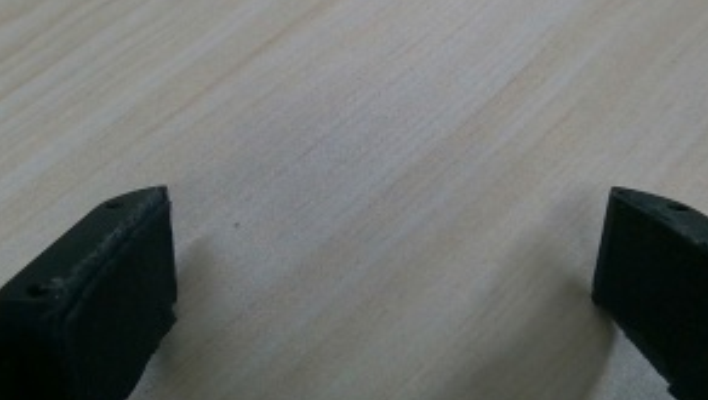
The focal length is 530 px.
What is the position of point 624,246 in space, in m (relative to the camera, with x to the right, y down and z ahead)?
(0.043, 0.007, 0.085)

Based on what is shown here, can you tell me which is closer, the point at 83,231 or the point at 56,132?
the point at 83,231

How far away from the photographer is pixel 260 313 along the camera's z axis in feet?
0.341

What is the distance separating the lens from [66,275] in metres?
0.063

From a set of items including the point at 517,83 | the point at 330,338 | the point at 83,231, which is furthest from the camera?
the point at 517,83

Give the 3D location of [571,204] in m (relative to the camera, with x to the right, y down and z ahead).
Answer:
(0.046, 0.001, 0.114)

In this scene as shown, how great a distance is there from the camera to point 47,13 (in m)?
0.130

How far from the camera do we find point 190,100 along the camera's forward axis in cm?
12.1

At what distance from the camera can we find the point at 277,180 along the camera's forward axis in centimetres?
11.4

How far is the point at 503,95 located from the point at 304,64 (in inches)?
1.88

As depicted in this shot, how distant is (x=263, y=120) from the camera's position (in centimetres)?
12.0

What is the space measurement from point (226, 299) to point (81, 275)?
4.3 centimetres

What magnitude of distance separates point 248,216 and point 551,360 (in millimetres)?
66

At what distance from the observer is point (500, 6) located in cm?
13.3

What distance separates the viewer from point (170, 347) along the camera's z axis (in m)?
0.101

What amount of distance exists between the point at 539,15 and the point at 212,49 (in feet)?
0.270

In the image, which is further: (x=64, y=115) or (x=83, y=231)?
(x=64, y=115)

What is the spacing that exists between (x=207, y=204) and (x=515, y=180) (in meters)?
0.067

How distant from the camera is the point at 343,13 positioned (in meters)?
0.132

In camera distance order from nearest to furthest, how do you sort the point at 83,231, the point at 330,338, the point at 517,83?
the point at 83,231, the point at 330,338, the point at 517,83

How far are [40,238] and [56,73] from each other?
0.137ft

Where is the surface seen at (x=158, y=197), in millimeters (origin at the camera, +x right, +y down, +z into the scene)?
(-31, 0, 83)
